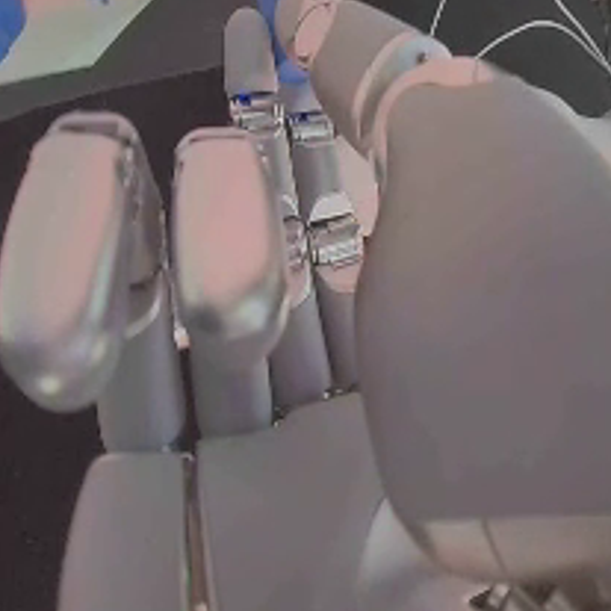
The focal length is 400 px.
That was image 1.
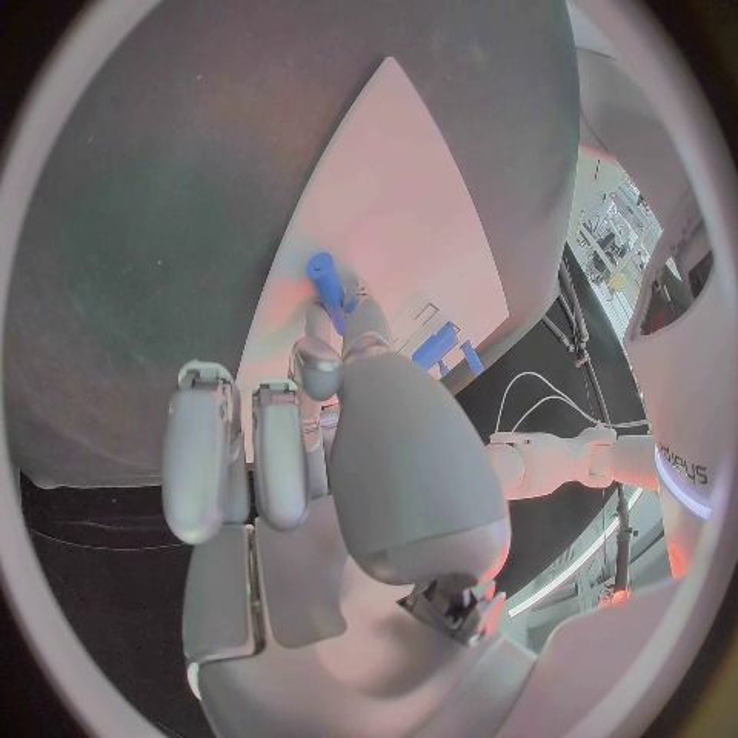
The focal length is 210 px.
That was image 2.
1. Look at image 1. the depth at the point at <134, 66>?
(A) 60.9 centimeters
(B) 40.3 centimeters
B
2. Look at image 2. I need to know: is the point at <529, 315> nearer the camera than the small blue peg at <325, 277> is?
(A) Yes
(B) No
B
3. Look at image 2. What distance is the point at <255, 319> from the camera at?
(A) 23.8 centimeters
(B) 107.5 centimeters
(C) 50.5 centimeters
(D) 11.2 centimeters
D
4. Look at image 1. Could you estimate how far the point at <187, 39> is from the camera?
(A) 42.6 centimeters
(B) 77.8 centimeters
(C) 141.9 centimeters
A
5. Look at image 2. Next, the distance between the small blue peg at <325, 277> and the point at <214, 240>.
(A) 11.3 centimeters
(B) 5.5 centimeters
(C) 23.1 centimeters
B
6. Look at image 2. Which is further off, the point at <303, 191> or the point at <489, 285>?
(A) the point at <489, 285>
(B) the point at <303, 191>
A
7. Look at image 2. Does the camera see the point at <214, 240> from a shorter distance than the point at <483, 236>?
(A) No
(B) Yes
B
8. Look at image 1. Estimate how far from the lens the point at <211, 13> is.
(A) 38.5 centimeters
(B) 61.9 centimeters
A
